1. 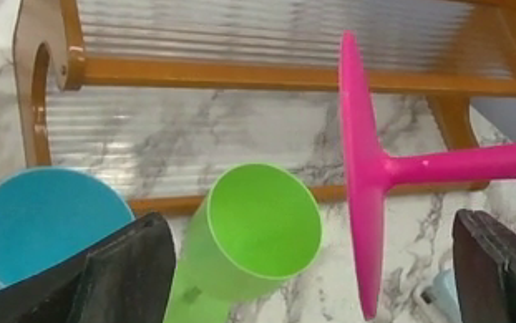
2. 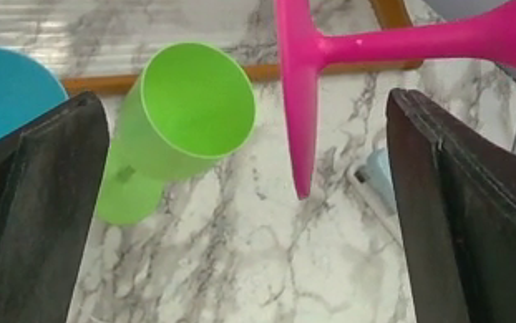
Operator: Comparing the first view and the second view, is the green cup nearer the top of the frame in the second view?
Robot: Yes
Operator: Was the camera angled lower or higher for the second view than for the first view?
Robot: Lower
